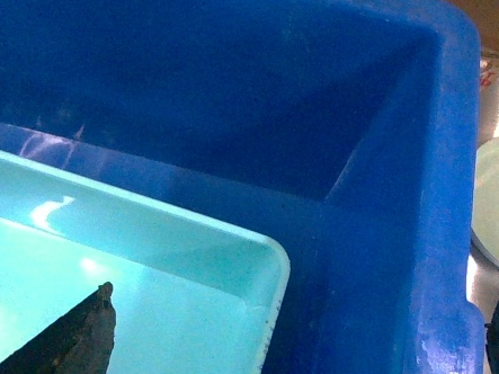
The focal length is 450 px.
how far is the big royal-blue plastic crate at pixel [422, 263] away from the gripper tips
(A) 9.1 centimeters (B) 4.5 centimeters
B
